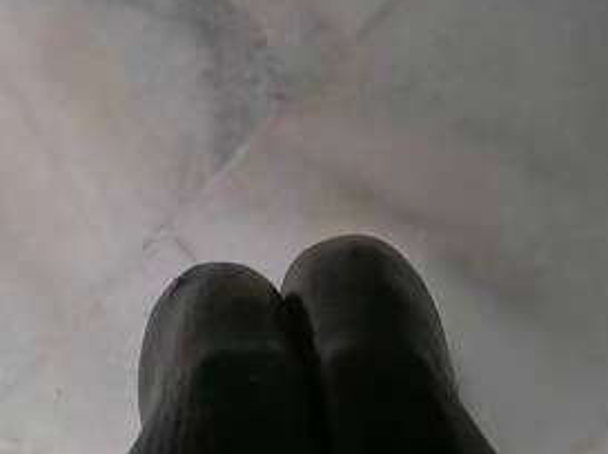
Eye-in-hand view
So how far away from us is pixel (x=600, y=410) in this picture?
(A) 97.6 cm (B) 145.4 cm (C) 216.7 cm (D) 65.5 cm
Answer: (D)
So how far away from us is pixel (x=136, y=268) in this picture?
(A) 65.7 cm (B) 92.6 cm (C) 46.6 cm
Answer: (A)
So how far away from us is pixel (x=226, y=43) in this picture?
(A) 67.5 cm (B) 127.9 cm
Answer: (A)
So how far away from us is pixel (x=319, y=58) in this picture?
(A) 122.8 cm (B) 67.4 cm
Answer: (B)
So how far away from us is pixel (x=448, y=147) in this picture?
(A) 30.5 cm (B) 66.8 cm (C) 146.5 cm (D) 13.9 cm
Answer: (B)
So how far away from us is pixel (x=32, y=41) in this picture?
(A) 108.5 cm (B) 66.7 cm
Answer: (B)
